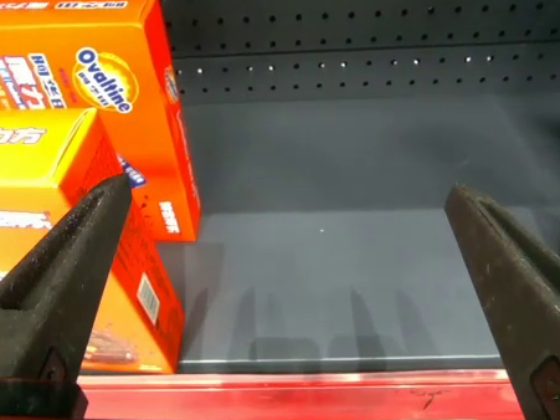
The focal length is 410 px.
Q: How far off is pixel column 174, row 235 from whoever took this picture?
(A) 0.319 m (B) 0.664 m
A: (A)
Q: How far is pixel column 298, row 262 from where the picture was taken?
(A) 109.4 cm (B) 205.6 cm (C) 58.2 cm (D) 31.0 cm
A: (D)
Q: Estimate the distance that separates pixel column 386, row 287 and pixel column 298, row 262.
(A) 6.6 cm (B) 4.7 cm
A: (A)
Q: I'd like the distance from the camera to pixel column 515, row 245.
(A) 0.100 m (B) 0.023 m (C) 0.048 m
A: (A)
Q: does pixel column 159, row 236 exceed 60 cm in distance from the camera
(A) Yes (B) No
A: (B)
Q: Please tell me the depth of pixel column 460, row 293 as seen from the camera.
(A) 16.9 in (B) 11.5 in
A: (B)
